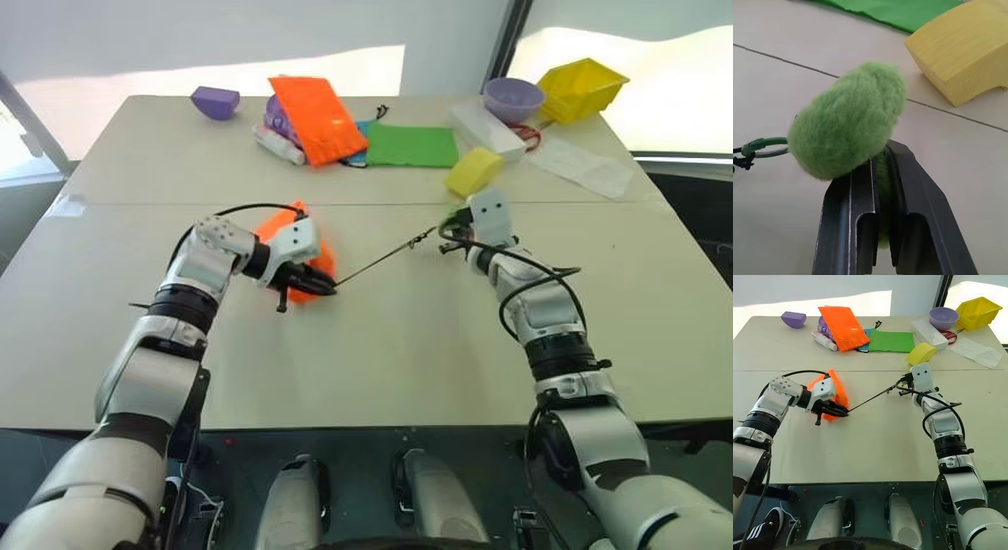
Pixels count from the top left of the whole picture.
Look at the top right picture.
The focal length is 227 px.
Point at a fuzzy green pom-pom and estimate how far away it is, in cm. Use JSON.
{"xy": [850, 120], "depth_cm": 6.3}
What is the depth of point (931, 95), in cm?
19.3
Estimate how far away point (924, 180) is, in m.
0.065
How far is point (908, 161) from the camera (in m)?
0.071
